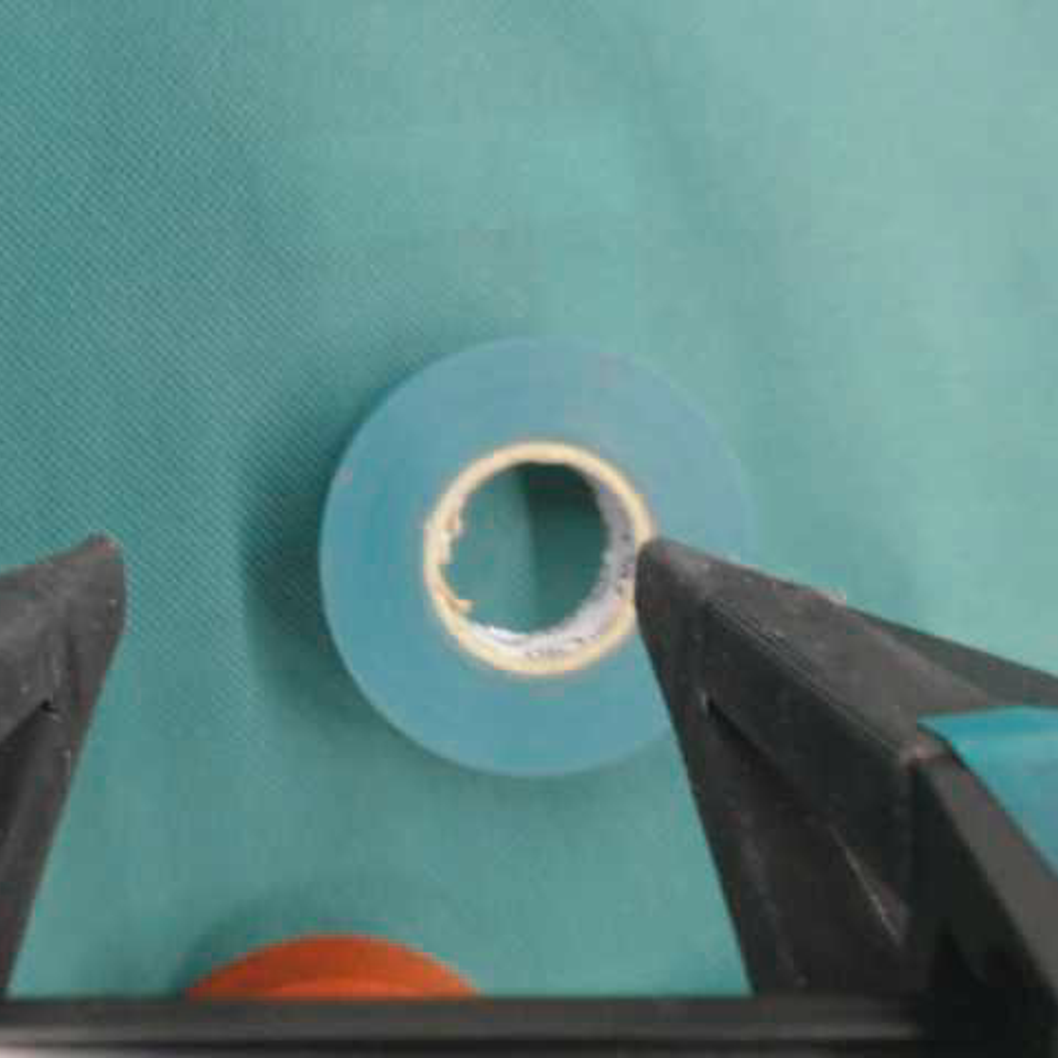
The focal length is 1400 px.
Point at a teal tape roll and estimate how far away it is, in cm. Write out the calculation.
Pixel: (560, 699)
Edges: (432, 748), (616, 355)
Span in pixels = sqrt((616 - 432)^2 + (748 - 355)^2) = 434 px
Real span ≈ 7.0 cm
Depth = focal length * real span / span in pixels = 1400 * 7.0 / 434 = 22.6 cm
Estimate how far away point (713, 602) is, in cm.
13.9
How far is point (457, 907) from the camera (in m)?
0.25
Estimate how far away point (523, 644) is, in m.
0.23
